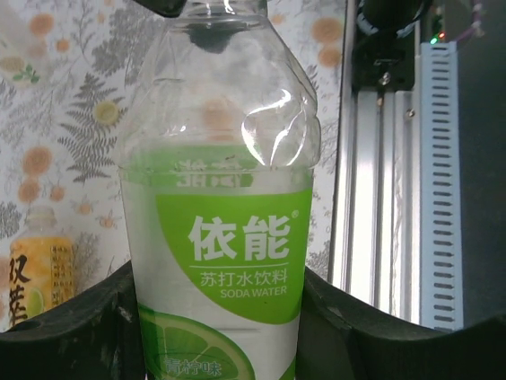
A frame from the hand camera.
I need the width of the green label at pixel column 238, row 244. 0.04 metres
